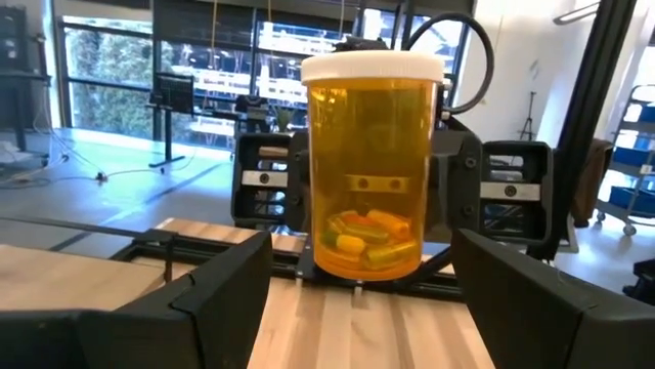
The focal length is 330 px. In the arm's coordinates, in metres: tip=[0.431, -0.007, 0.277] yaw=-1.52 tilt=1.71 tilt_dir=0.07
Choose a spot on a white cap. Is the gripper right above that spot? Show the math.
White cap: pixel (372, 63)
Spot straight below the gripper: (361, 245)
Error right in the image ≈ -0.006 m (measured parallel to the ground, though from here the point appears right of the landing spot)
Error up in the image ≈ -0.007 m (measured parallel to the ground, though from here the point appears above the landing spot)
Image right, in the arm's axes = (cos(yaw), sin(yaw)) = (cos(-1.52), sin(-1.52)) = (0.051, -0.999)
Image up, in the arm's axes = (-sin(yaw), cos(yaw)) = (0.999, 0.051)
Move = error right * image right + error up * image up = -0.006 * (0.051, -0.999) + (-0.007) * (0.999, 0.051) = (-0.007, 0.006) m
Goal = tip + move = (0.431, -0.007) + (-0.007, 0.006) = (0.424, -0.001) m
Distance to move = sqrt((-0.007)^2 + 0.006^2) = 0.009 m
Lined up (within 0.02 m)? 0.009 < 0.02, so yes
